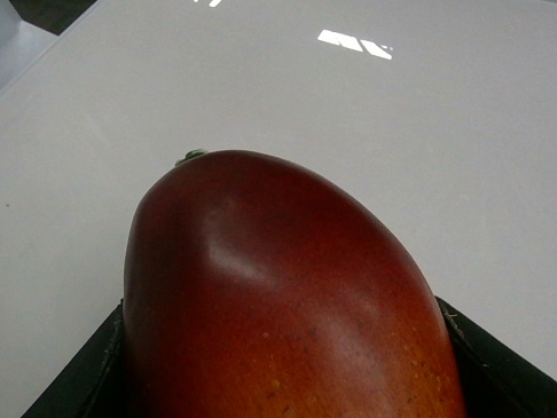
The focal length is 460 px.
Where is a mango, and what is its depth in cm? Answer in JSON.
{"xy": [287, 323], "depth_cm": 6.8}
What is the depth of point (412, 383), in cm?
6.7
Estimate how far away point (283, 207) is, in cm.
8.0
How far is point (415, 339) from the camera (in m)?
0.071
